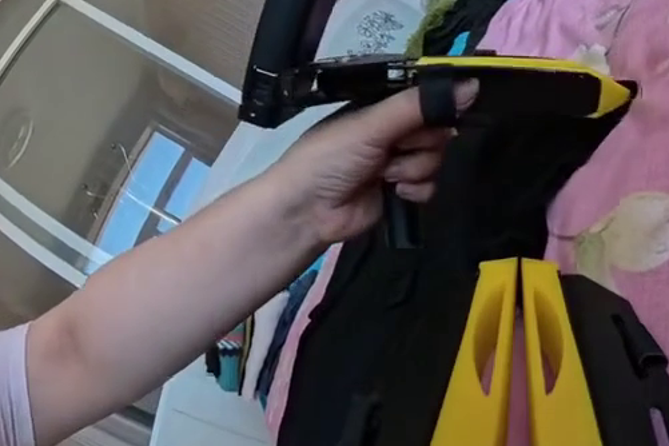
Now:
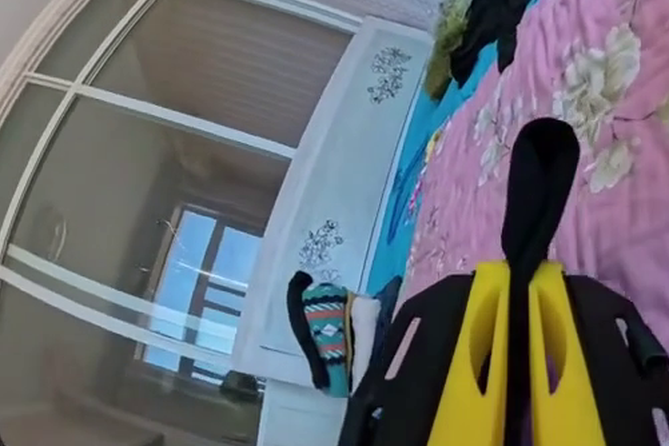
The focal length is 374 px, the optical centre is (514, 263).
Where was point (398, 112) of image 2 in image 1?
hidden
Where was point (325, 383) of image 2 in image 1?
[217, 375]
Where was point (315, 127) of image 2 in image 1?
hidden
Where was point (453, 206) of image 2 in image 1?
hidden
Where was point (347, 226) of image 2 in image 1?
hidden
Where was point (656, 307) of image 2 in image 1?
out of view
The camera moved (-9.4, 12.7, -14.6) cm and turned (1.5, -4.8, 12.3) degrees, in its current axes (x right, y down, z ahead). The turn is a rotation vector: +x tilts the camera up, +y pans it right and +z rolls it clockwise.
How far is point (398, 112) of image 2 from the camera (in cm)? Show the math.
Same point in image 1: hidden, so can't triangulate
Depth ≈ 188.1 cm
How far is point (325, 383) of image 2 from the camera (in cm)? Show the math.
Same point in image 1: (217, 375)
Lens distortion: too large to triangulate
Depth ≈ 103.3 cm
